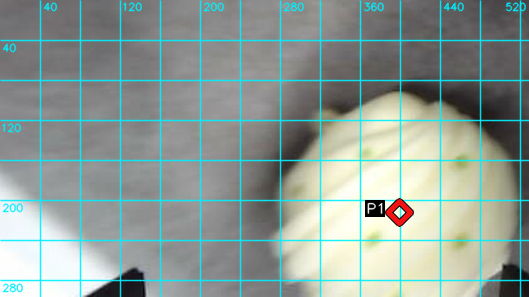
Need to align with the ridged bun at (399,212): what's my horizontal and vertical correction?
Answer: Right: 16 mm, up: 16 mm
